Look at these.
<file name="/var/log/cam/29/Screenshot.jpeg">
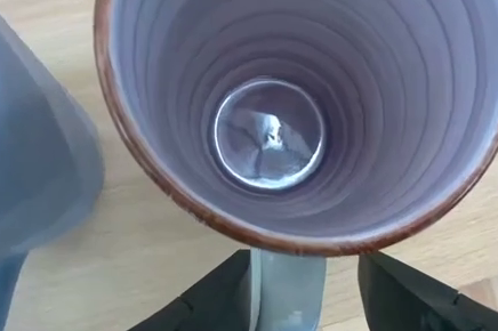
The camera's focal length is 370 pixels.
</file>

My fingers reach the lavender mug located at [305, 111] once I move 0.4 cm to the right, 3.6 cm up and 6.0 cm forward.
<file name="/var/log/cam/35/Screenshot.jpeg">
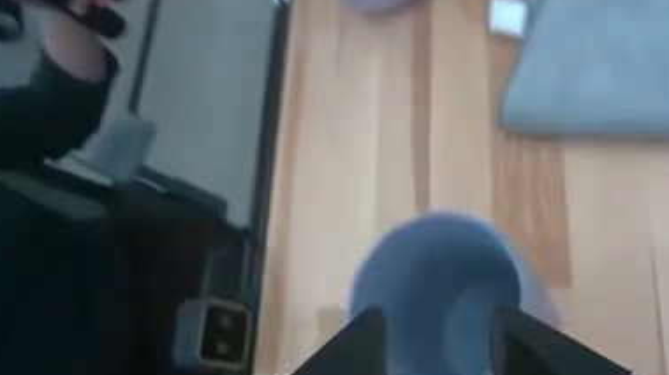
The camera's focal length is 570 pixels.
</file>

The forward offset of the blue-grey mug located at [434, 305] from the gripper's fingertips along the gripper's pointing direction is 20.0 cm.
